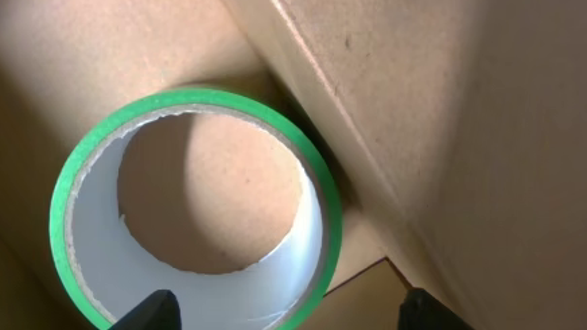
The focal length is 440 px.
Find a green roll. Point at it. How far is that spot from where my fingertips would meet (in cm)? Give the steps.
Where the fingertips would meet: pixel (285, 324), depth ≈ 9.5 cm
Green roll: pixel (244, 307), depth ≈ 16.3 cm
Ahead = object depth - fingertip depth = 16.3 - 9.5 = 6.8 cm
Right of the fingertips ≈ -1.6 cm
Down from the fingertips ≈ 1.9 cm
Total distance = sqrt(ahead^2 + right^2 + down^2) = sqrt(6.8^2 + (-1.6)^2 + 1.9^2) = 7.2 cm
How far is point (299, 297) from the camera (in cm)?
14.1
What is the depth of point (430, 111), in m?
0.087
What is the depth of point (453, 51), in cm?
8.7
